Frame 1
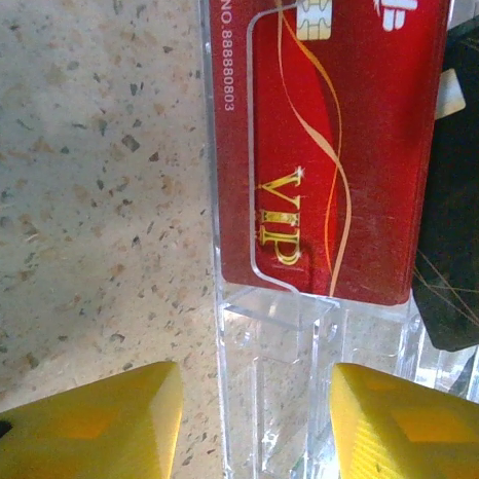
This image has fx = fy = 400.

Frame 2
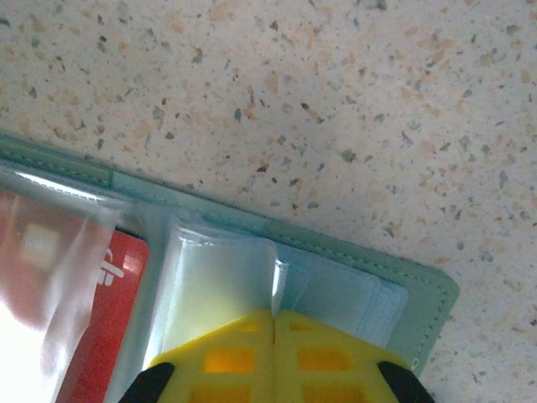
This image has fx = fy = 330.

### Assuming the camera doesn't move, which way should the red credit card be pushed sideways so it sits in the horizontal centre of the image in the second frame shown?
Right

